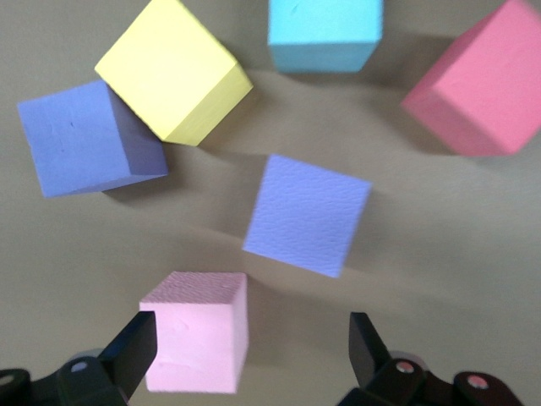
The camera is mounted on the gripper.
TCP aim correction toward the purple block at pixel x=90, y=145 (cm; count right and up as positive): -10.1, 9.6
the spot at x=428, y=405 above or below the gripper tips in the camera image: below
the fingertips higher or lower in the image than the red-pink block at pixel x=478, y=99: lower
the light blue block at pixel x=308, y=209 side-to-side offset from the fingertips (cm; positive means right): 3.1
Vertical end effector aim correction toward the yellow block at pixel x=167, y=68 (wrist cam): up
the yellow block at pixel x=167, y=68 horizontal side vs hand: left
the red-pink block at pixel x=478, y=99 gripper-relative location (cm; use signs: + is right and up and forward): 12.3, 12.0, 2.6
